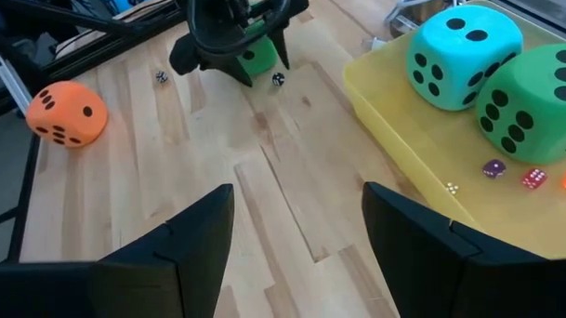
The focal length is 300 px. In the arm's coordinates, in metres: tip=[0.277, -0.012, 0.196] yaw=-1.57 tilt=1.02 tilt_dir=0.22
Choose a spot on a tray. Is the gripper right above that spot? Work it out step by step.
Tray: at (436, 144)
Spot straight below the gripper: (366, 301)
Gap right in the image ≈ 0.100 m
Gap up in the image ≈ 0.153 m
Image right, in the arm's axes = (cos(yaw), sin(yaw)) = (cos(-1.57), sin(-1.57)) = (0.001, -1.000)
Image up, in the arm's axes = (-sin(yaw), cos(yaw)) = (1.000, 0.001)
Move = gap right × image right + gap up × image up = 0.100 × (0.001, -1.000) + 0.153 × (1.000, 0.001) = (0.153, -0.100) m
New position = tip + move = (0.277, -0.012) + (0.153, -0.100) = (0.430, -0.112) m
Distance to move = √(0.153² + (-0.100)²) = 0.183 m
Lined up (within 0.02 m)? 0.183 ≥ 0.02, so no
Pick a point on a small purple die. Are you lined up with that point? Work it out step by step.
Small purple die: at (493, 168)
Spot straight below the gripper: (366, 301)
Gap right in the image ≈ 0.140 m
Gap up in the image ≈ 0.109 m
Image right, in the arm's axes = (cos(yaw), sin(yaw)) = (cos(-1.57), sin(-1.57)) = (0.001, -1.000)
Image up, in the arm's axes = (-sin(yaw), cos(yaw)) = (1.000, 0.001)
Move = gap right × image right + gap up × image up = 0.140 × (0.001, -1.000) + 0.109 × (1.000, 0.001) = (0.109, -0.140) m
New position = tip + move = (0.277, -0.012) + (0.109, -0.140) = (0.386, -0.152) m
Distance to move = √(0.109² + (-0.140)²) = 0.177 m
Lined up (within 0.02 m)? 0.177 ≥ 0.02, so no
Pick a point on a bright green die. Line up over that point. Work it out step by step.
Bright green die: at (526, 99)
Spot straight below the gripper: (366, 301)
Gap right in the image ≈ 0.159 m
Gap up in the image ≈ 0.133 m
Image right, in the arm's axes = (cos(yaw), sin(yaw)) = (cos(-1.57), sin(-1.57)) = (0.001, -1.000)
Image up, in the arm's axes = (-sin(yaw), cos(yaw)) = (1.000, 0.001)
Move = gap right × image right + gap up × image up = 0.159 × (0.001, -1.000) + 0.133 × (1.000, 0.001) = (0.133, -0.159) m
New position = tip + move = (0.277, -0.012) + (0.133, -0.159) = (0.410, -0.171) m
Distance to move = √(0.133² + (-0.159)²) = 0.207 m
Lined up to begin with (within 0.02 m)? 0.207 ≥ 0.02, so no
